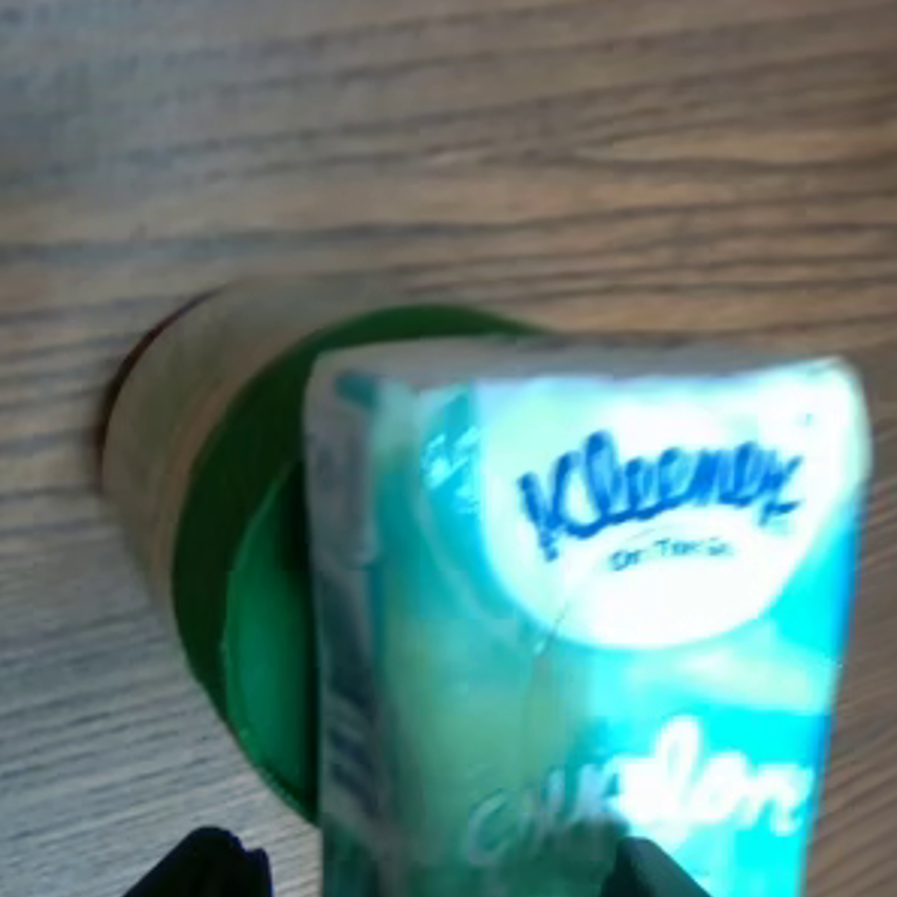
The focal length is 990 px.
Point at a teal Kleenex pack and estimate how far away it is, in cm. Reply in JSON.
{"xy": [584, 499], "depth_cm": 8.1}
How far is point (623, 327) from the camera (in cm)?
21.0
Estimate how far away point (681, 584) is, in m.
0.087
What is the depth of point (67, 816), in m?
0.188
